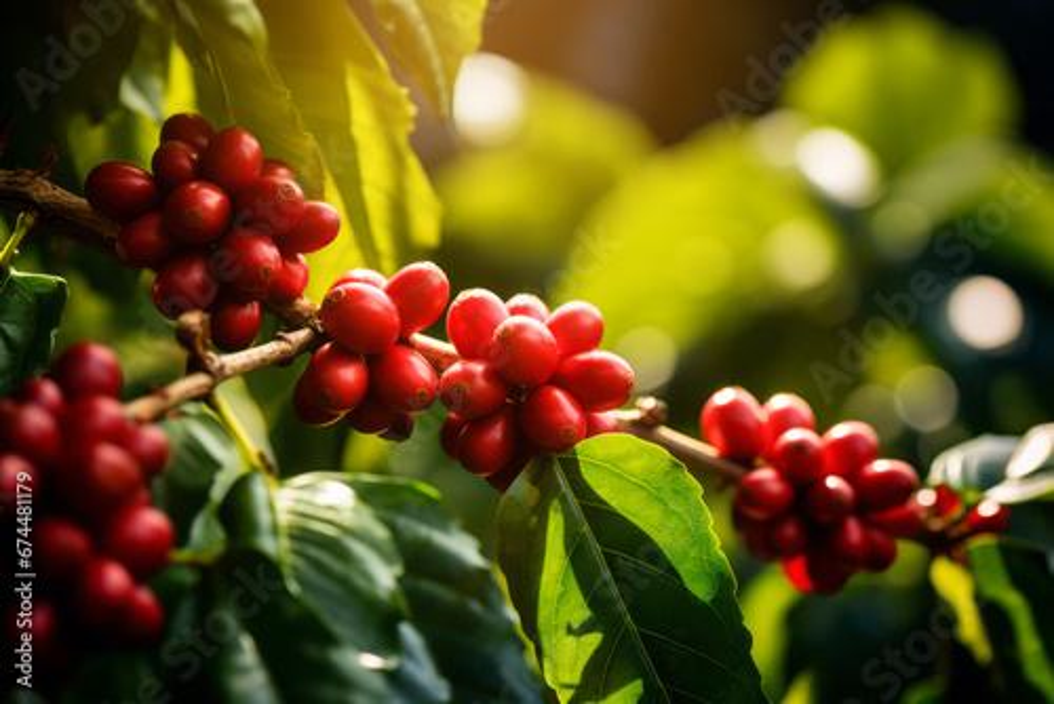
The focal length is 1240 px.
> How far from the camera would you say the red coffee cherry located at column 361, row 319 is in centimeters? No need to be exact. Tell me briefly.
Somewhere near 22 cm.
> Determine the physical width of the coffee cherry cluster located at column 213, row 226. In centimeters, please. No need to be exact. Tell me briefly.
Looks like 4 cm.
